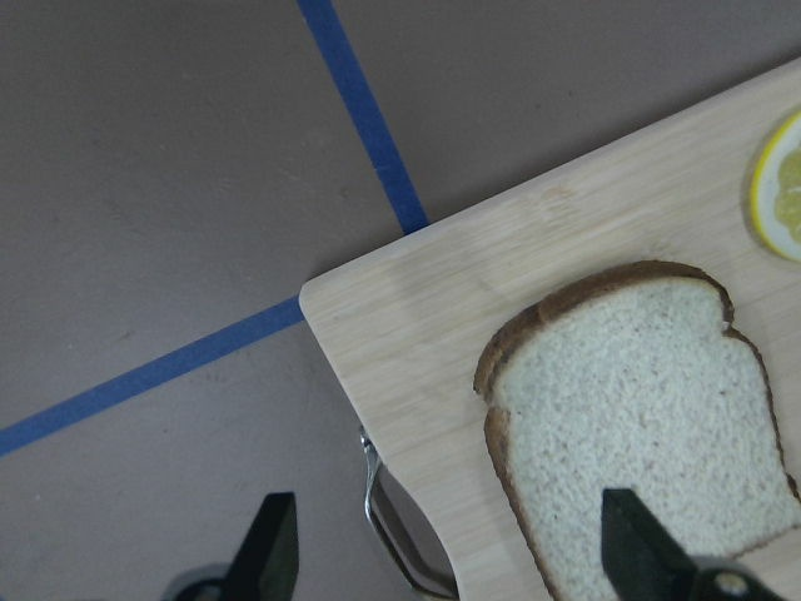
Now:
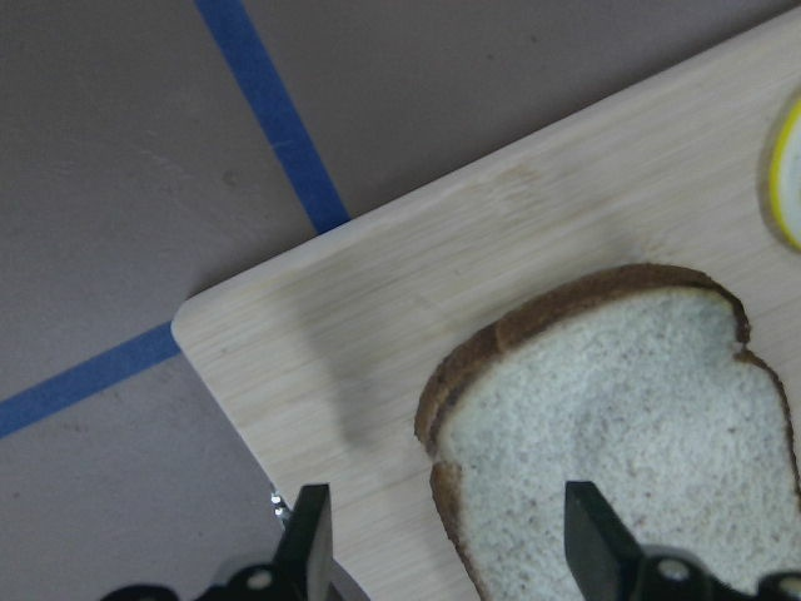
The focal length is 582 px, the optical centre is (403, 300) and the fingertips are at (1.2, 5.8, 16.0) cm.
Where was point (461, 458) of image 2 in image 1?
[510, 406]
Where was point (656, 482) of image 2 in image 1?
[662, 433]
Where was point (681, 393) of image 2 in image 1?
[681, 361]
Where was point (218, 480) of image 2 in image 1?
[317, 425]
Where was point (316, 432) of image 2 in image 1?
[398, 384]
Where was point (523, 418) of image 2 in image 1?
[558, 376]
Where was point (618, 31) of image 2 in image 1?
[635, 87]
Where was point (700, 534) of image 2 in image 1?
[699, 479]
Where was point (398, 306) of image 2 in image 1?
[465, 288]
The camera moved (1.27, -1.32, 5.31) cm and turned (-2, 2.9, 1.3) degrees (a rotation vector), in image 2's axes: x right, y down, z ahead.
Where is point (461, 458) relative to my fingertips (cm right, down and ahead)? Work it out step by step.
Same point in image 1: (510, 406)
Lens distortion: small
Without the rotation = (510, 406) rotated by (2, -2.9, -1.3) degrees = (481, 382)
Shift in y = 382 - 458 = -76 px
Pixels from centre = 382 - 300 = 82 px
Depth = (focal length * move down - pixels from centre * move ahead) / shift = (582 * (-1.32) - 82 * 5.31) / (-76) = (-768.24 - 435.42) / (-76) = -1203.66 / (-76) = 15.8 cm
Right of the camera = (x - centre x) * depth / focal length = (461 - 403) * 15.8 / 582 = 1.6 cm
Down from the camera = (y - centre y) * depth / focal length = (458 - 300) * 15.8 / 582 = 4.3 cm
Offset = (right, down, depth) - fingertips = (1.6, 4.3, 15.8) - (1.2, 5.8, 16.0) = (0.4, -1.5, -0.2) cm
If I closed now, would that point be between the fingertips? maybe
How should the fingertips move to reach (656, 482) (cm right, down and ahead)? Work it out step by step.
Same point in image 1: (662, 433)
Lens distortion: small
Without the rotation = (662, 433) rotated by (2, -2.9, -1.3) degrees = (628, 404)
Shift in y = 404 - 482 = -78 px
Pixels from centre = 404 - 300 = 104 px
Depth = (focal length * move down - pixels from centre * move ahead) / shift = (582 * (-1.32) - 104 * 5.31) / (-78) = (-768.24 - 552.24) / (-78) = -1320.48 / (-78) = 16.9 cm
Right of the camera = (x - centre x) * depth / focal length = (656 - 403) * 16.9 / 582 = 7.3 cm
Down from the camera = (y - centre y) * depth / focal length = (482 - 300) * 16.9 / 582 = 5.3 cm
Offset = (right, down, depth) - fingertips = (7.3, 5.3, 16.9) - (1.2, 5.8, 16.0) = (6.1, -0.5, 0.9) cm
If I closed now, would that point be between the fingertips? no
